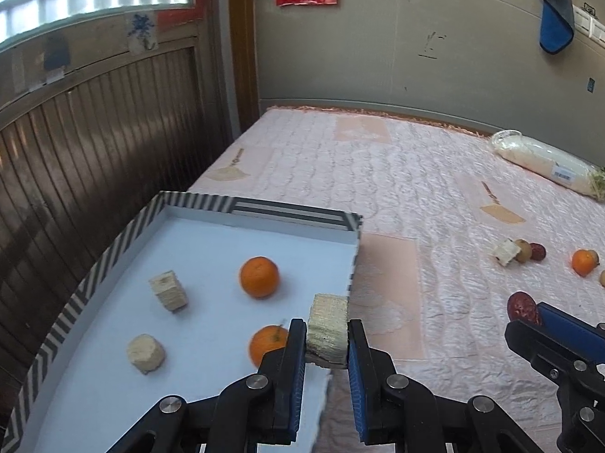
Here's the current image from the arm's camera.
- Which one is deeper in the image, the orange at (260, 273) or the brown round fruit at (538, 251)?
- I think the brown round fruit.
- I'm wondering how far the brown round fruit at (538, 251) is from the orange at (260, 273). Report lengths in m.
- roughly 0.301 metres
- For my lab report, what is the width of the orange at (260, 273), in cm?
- Just about 3.0 centimetres.
